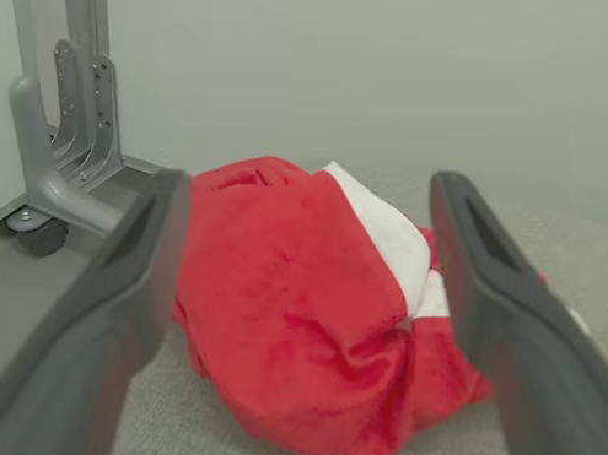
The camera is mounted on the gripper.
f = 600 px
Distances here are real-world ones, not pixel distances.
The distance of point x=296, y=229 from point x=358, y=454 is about 91 mm.
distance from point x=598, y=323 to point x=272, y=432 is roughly 189 mm
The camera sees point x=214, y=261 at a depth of 256 mm.
